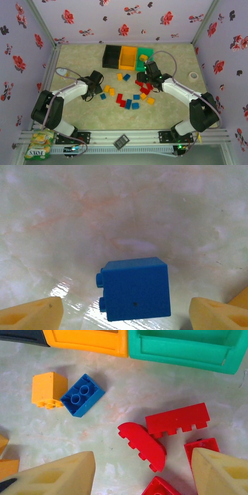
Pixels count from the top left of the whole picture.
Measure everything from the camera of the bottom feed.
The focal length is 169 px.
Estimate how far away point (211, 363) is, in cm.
17.7
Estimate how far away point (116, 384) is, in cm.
23.1
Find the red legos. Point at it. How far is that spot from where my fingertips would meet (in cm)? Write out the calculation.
Where the fingertips would meet: pixel (142, 457), depth ≈ 9.3 cm
Red legos: pixel (177, 419), depth ≈ 17.3 cm
Ahead = object depth − fingertip depth = 17.3 − 9.3 = 8.0 cm
Right of the fingertips ≈ 3.7 cm
Down from the fingertips ≈ -0.8 cm
Total distance = √(ahead² + right² + down²) = √(8.0² + 3.7² + (-0.8)²) = 8.9 cm
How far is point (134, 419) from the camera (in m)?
0.214
